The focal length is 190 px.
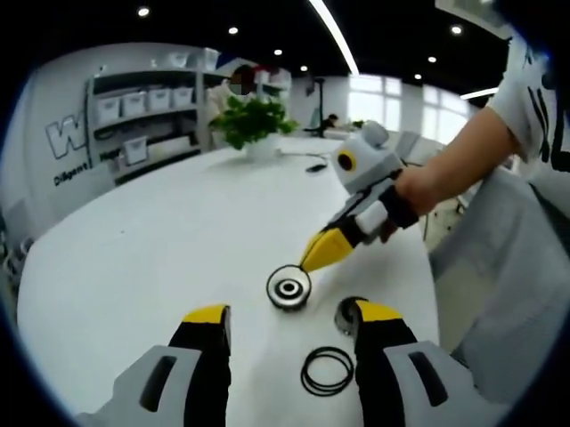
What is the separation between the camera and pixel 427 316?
16.0cm

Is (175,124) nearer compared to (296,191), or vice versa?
(296,191)

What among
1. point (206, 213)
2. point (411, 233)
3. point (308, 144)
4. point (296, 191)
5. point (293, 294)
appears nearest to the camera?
point (293, 294)

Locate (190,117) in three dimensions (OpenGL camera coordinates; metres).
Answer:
(-1.508, 1.534, -2.278)

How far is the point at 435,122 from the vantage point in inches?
126.78

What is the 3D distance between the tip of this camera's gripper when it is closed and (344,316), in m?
0.077

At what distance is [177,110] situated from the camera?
5.677ft

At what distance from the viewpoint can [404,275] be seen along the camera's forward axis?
0.736 feet

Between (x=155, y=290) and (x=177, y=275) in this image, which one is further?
(x=177, y=275)

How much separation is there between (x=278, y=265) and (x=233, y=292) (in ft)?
0.237

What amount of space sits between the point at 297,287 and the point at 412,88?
541.1cm

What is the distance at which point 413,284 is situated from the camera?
0.208 m

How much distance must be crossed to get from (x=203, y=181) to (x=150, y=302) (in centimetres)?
50.2

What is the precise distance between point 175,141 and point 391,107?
4.664 m

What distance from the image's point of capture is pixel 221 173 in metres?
0.676

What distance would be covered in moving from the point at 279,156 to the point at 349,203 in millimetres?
752

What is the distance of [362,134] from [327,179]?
382 millimetres

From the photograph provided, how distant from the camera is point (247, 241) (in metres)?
0.302

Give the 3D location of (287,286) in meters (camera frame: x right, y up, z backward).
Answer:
(-0.003, -0.073, -0.199)

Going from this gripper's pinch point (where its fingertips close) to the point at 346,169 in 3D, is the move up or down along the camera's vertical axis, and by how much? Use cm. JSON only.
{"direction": "up", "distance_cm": 12.3}

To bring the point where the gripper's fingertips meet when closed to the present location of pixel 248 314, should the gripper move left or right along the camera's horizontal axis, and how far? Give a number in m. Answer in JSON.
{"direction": "left", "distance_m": 0.048}

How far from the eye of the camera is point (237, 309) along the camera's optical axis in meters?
0.189

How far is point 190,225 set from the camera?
1.133 ft

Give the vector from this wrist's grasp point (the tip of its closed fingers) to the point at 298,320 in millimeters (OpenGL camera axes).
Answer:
(6, -48, -63)

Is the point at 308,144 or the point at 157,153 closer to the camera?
the point at 308,144

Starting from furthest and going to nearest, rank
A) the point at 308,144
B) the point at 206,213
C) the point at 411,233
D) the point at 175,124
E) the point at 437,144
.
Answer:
the point at 437,144 > the point at 175,124 > the point at 308,144 > the point at 206,213 > the point at 411,233

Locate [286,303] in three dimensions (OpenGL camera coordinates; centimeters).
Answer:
(-0.4, -8.6, -17.9)
